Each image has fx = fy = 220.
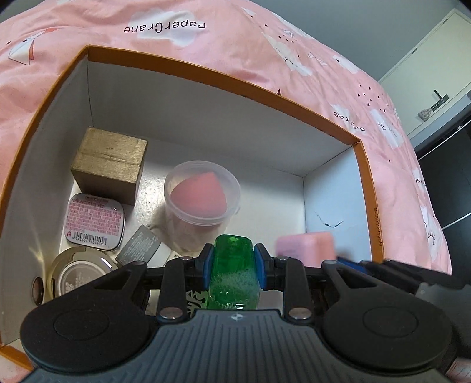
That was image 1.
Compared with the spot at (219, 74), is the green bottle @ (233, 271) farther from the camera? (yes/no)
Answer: No.
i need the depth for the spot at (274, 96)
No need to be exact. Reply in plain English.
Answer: It's 0.18 m away.
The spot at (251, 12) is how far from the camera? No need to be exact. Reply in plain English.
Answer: Maybe 0.65 m.
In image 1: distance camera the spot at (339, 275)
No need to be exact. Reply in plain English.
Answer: The camera is 0.08 m from the spot at (339, 275).
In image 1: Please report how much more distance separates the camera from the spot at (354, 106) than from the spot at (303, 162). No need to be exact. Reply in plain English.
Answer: Estimated 0.38 m.
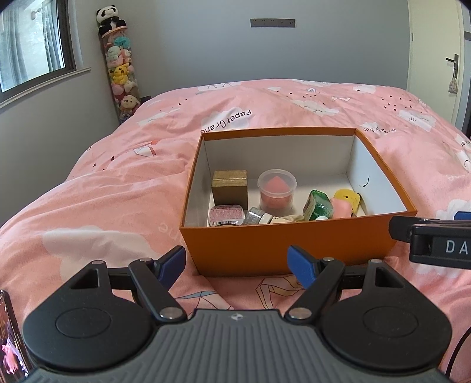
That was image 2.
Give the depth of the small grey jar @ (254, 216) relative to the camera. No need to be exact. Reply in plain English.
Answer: The small grey jar @ (254, 216) sits about 0.33 m away.
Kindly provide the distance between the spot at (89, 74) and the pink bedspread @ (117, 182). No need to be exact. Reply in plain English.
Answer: Around 1.81 m, point to point.
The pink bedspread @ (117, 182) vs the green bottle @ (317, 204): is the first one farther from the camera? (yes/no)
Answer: Yes.
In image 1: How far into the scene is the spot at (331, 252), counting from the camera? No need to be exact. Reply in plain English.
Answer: Approximately 0.16 m.
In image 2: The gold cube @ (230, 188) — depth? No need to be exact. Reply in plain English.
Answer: I'd estimate 0.36 m.
